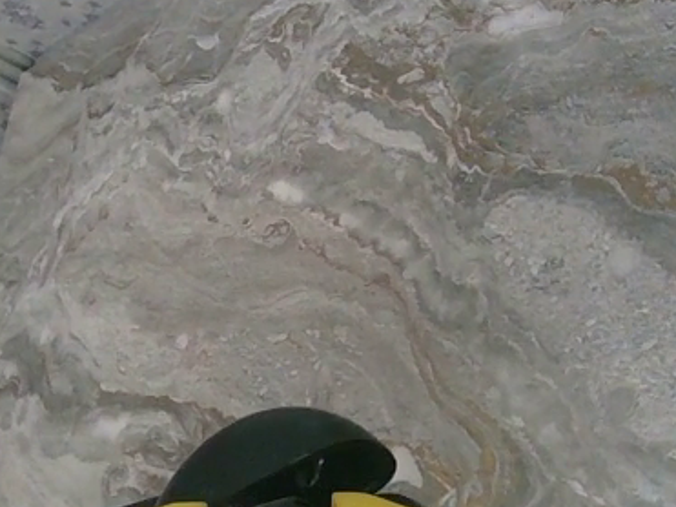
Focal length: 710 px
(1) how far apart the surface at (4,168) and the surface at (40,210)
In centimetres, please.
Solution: ~13 cm
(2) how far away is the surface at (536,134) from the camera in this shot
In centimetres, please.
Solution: ~33 cm
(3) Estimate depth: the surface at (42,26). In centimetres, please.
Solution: ~74 cm
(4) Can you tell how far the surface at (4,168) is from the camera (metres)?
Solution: ~0.71 m
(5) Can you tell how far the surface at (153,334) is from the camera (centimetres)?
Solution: ~46 cm
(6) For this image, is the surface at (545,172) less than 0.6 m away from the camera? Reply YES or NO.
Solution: YES
